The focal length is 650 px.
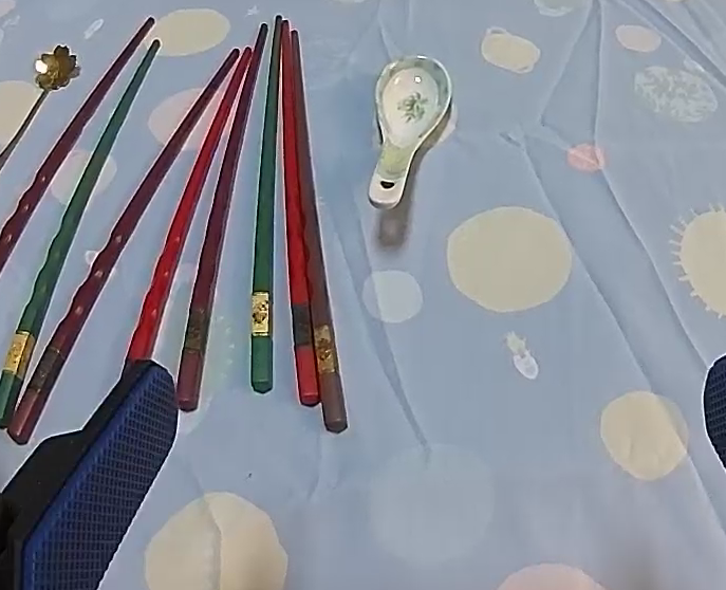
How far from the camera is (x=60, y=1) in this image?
0.390m

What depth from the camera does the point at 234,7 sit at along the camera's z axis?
37.5 centimetres

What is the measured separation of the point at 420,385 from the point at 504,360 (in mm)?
33

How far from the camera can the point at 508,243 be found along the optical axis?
0.268 metres

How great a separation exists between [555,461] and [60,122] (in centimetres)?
28.9

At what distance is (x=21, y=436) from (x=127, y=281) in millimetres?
78

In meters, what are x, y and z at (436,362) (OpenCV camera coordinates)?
(0.026, 0.025, 0.238)

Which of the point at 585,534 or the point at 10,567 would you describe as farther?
the point at 585,534

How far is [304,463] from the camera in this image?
0.217 metres

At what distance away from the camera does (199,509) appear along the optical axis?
0.678ft

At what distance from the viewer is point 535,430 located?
0.221m

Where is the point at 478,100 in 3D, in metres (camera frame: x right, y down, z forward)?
(0.058, -0.099, 0.321)

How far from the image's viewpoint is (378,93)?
31.5 cm

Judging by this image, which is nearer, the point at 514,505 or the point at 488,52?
the point at 514,505

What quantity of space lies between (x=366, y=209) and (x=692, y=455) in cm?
16.6

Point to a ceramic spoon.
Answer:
(406,130)

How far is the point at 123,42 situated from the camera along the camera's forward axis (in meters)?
0.357

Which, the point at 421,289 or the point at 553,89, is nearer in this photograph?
the point at 421,289
